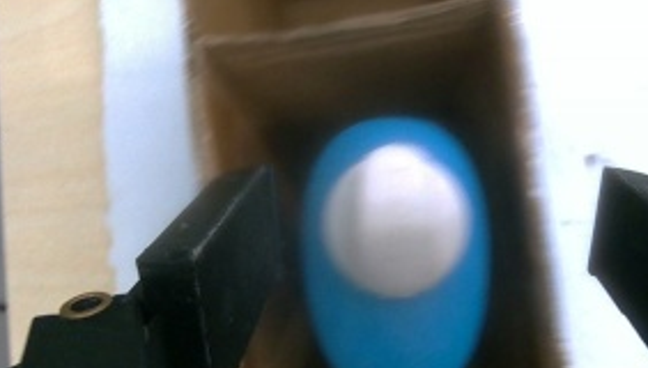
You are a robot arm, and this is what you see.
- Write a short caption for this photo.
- Blue and white object in a cardboard box
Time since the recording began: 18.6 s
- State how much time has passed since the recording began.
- 18.6 s
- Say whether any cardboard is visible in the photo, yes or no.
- Yes
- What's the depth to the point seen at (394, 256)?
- ~14.2 cm.
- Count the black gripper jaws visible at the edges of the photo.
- There are two black gripper jaws visible.
